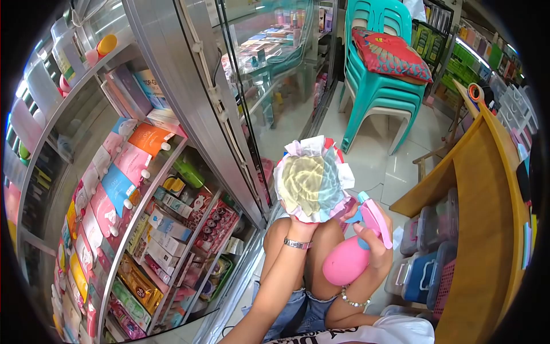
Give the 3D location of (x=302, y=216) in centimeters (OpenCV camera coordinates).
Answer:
(4.9, 7.4, 30.0)

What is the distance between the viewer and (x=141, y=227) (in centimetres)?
39.1

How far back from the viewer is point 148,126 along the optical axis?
1.015 feet

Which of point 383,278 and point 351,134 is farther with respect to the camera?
point 351,134

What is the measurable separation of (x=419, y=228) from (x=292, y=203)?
0.710 metres

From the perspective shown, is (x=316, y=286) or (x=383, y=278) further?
(x=316, y=286)

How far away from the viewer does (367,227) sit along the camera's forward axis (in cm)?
21.9

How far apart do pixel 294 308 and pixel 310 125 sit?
1011 millimetres

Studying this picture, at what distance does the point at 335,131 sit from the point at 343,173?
0.919 m

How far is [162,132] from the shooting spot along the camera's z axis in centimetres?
28.8

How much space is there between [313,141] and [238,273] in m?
0.693

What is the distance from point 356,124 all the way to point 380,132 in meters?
0.465

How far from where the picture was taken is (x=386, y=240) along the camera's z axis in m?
0.195

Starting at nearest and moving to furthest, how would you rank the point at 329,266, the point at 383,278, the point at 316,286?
the point at 383,278, the point at 329,266, the point at 316,286

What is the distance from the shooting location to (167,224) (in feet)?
1.019

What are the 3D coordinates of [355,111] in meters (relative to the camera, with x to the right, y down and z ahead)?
(0.386, -0.300, 0.739)

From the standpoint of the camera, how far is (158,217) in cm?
29.2

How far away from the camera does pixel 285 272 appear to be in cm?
30.6

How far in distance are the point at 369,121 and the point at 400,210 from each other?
69.8cm

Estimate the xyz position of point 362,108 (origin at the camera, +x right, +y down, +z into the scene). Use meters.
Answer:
(0.403, -0.302, 0.694)

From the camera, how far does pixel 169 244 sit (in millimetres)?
352

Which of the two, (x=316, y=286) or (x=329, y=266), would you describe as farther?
(x=316, y=286)

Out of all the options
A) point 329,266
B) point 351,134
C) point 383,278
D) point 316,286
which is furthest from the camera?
point 351,134
